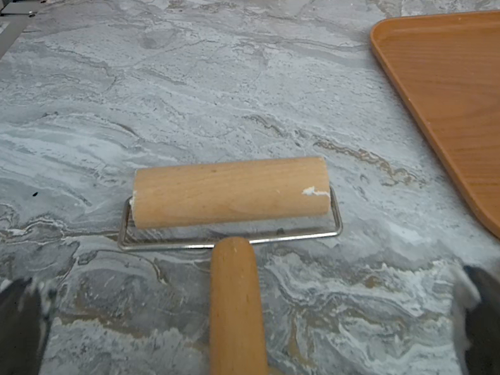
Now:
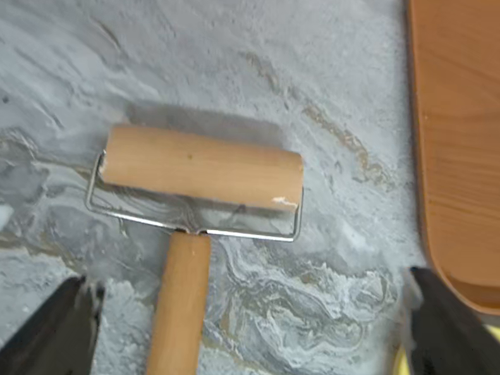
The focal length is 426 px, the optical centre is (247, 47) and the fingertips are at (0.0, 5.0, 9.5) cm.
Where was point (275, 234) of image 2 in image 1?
[318, 231]
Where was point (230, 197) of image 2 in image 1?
[261, 204]
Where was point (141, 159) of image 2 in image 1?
[166, 182]
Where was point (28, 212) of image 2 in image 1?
[60, 282]
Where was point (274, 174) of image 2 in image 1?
[298, 167]
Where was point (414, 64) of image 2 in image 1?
[402, 91]
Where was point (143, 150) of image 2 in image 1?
[168, 175]
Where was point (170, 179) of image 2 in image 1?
[198, 195]
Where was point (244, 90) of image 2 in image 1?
[255, 141]
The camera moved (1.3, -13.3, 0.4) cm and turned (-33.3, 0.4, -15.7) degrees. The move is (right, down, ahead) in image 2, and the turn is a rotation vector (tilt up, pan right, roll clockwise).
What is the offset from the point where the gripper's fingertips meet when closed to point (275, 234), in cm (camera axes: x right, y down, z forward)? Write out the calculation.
In image 1: (318, 231)
Lens distortion: small
With the camera's turn undone = (318, 231) rotated by (33.3, -0.4, 15.7) degrees = (294, -14)
Shift in y = -14 - 234 = -248 px
Pixels from centre = -14 - 47 = -61 px
Depth = (focal length · move down - pixels from centre · move ahead) / shift = (426 · (-13.3) - (-61) · 0.4) / (-248) = (-5665.8 - (-24.4)) / (-248) = -5641.4 / (-248) = 22.7 cm
Right of the camera ≈ 1.5 cm
Down from the camera ≈ 9.3 cm
Offset = (right, down, depth) - fingertips = (1.5, 9.3, 22.7) - (0.0, 5.0, 9.5) = (1.5, 4.3, 13.2) cm
Between the fingers? no
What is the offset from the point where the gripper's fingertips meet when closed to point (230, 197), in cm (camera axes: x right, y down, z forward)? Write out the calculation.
In image 1: (261, 204)
Lens distortion: small
With the camera's turn undone = (261, 204) rotated by (33.3, -0.4, 15.7) degrees = (250, -51)
Shift in y = -51 - 197 = -248 px
Pixels from centre = -51 - 47 = -98 px
Depth = (focal length · move down - pixels from centre · move ahead) / shift = (426 · (-13.3) - (-98) · 0.4) / (-248) = (-5665.8 - (-39.2)) / (-248) = -5626.6 / (-248) = 22.7 cm
Right of the camera ≈ -0.9 cm
Down from the camera ≈ 7.5 cm
Offset = (right, down, depth) - fingertips = (-0.9, 7.5, 22.7) - (0.0, 5.0, 9.5) = (-0.9, 2.5, 13.2) cm
Between the fingers? no
